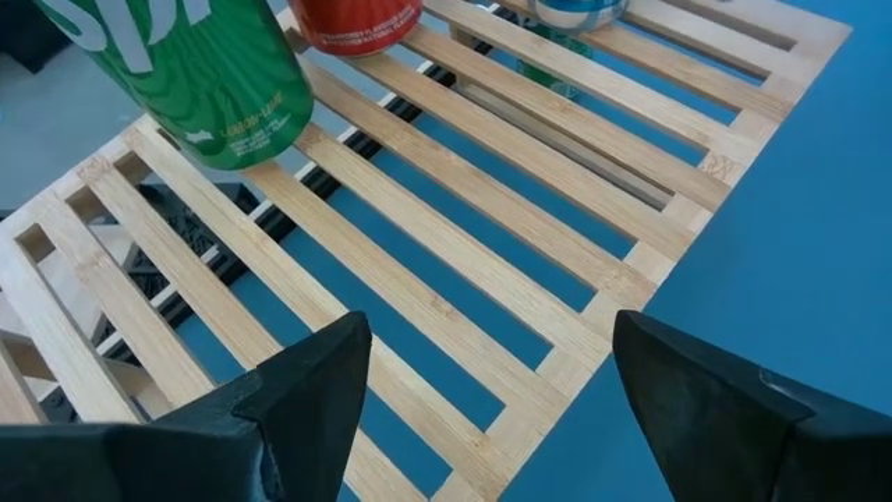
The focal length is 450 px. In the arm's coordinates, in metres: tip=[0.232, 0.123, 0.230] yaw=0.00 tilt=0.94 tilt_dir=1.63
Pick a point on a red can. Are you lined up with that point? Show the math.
Red can: at (351, 28)
Going straight down, the gripper lands at: (494, 399)
Error right in the picture ≈ -0.057 m
Error up in the picture ≈ 0.158 m
Picture right, in the arm's axes = (cos(yaw), sin(yaw)) = (cos(0.00), sin(0.00)) = (1.000, 0.000)
Picture up, in the arm's axes = (-sin(yaw), cos(yaw)) = (0.000, 1.000)
Move = error right · picture right + error up · picture up = -0.057 · (1.000, 0.000) + 0.158 · (0.000, 1.000) = (-0.057, 0.158) m
Goal = tip + move = (0.232, 0.123) + (-0.057, 0.158) = (0.175, 0.281) m
Length of the move = √((-0.057)² + 0.158²) = 0.168 m
Lined up (within 0.02 m)? 0.168 ≥ 0.02, so no
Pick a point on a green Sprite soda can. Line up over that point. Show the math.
Green Sprite soda can: at (197, 55)
Going straight down, the gripper lands at: (494, 399)
Error right in the picture ≈ -0.097 m
Error up in the picture ≈ 0.099 m
Picture right, in the arm's axes = (cos(yaw), sin(yaw)) = (cos(0.00), sin(0.00)) = (1.000, 0.000)
Picture up, in the arm's axes = (-sin(yaw), cos(yaw)) = (0.000, 1.000)
Move = error right · picture right + error up · picture up = -0.097 · (1.000, 0.000) + 0.099 · (0.000, 1.000) = (-0.097, 0.099) m
Goal = tip + move = (0.232, 0.123) + (-0.097, 0.099) = (0.135, 0.222) m
Length of the move = √((-0.097)² + 0.099²) = 0.139 m
Already lined up (within 0.02 m)? 0.139 ≥ 0.02, so no
